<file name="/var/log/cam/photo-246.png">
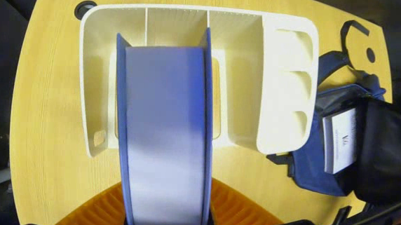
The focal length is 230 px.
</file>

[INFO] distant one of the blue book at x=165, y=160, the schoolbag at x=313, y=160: The schoolbag.
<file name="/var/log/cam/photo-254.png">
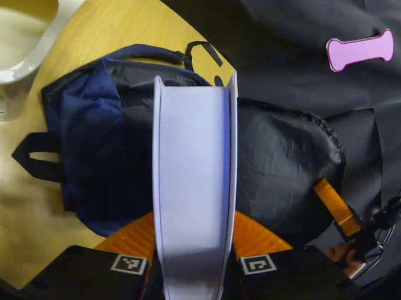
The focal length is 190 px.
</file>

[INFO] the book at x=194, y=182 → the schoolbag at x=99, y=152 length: 0.157 metres.
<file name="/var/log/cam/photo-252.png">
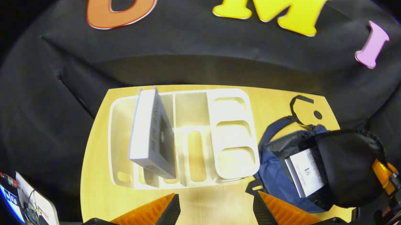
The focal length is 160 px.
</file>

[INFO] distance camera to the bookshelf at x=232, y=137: 0.316 metres.
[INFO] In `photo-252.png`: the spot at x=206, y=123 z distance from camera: 0.486 metres.
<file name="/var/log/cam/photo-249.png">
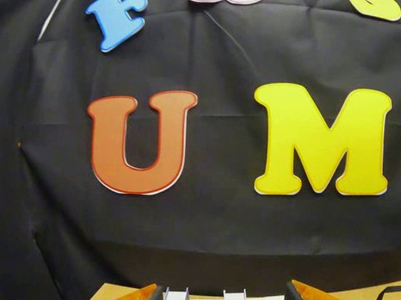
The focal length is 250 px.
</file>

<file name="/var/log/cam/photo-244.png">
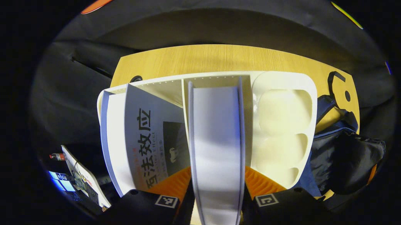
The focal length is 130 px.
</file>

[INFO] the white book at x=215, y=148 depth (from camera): 0.089 metres.
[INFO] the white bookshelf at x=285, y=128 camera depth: 0.122 metres.
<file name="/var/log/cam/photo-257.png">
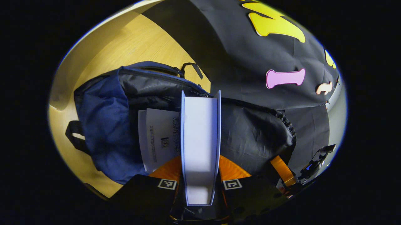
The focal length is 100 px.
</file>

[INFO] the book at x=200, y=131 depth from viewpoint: 0.100 metres.
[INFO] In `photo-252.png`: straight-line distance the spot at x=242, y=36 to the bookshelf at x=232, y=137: 0.359 metres.
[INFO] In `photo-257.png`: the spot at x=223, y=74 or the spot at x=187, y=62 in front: The spot at x=187, y=62.
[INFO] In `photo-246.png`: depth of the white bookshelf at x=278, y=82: 0.304 metres.
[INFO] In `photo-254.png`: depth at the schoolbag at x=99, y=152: 0.201 metres.
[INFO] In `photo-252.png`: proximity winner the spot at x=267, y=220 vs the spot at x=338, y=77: The spot at x=267, y=220.
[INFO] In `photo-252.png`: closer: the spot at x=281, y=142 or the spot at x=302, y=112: The spot at x=281, y=142.
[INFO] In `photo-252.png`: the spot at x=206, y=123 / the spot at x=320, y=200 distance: 0.506 metres.
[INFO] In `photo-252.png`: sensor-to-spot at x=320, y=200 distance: 0.299 metres.
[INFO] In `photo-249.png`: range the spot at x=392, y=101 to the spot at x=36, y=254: 1.128 metres.
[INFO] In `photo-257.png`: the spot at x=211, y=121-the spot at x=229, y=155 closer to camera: The spot at x=211, y=121.
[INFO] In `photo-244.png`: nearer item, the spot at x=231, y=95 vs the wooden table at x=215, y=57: The spot at x=231, y=95.
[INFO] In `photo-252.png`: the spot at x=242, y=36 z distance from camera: 0.414 metres.
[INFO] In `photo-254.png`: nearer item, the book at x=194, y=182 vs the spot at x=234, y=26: The book at x=194, y=182.
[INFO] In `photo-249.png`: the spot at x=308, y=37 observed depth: 0.502 metres.
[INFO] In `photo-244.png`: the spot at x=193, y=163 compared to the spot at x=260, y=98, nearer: The spot at x=193, y=163.
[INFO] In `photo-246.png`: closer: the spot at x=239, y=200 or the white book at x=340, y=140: The spot at x=239, y=200.
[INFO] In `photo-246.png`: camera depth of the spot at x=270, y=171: 0.485 metres.
